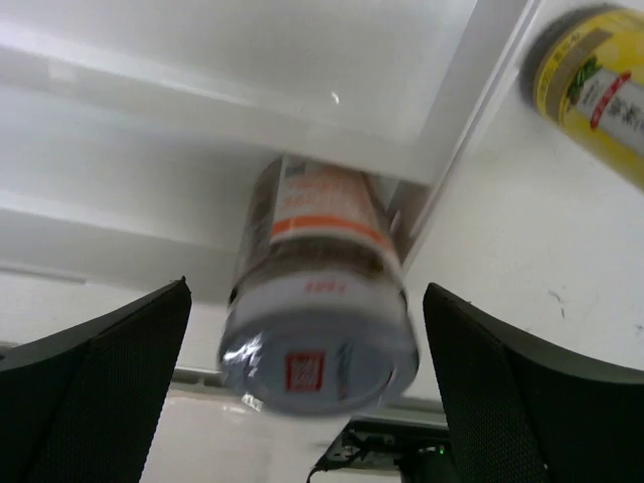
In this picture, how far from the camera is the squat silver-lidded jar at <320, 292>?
0.104 meters

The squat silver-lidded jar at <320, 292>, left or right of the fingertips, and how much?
Right by 0.006 meters

